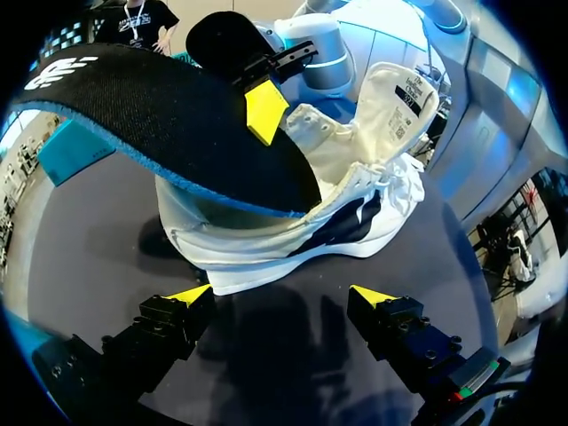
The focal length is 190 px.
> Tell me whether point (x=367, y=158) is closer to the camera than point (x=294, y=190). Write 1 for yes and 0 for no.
0
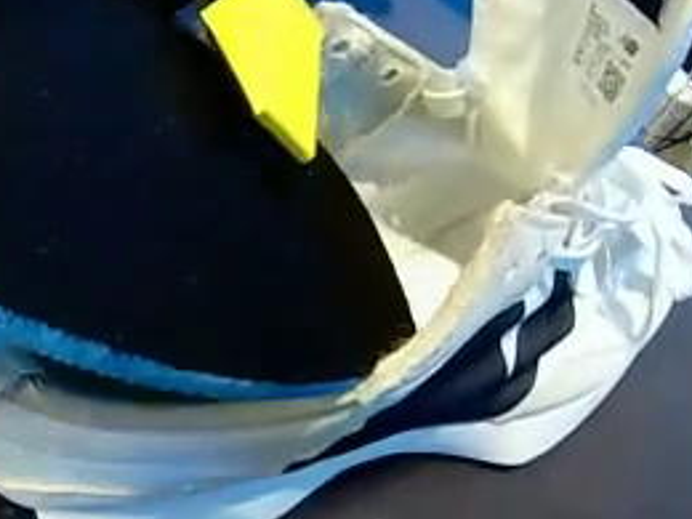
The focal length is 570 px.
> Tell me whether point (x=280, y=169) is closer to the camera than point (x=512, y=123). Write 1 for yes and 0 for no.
1
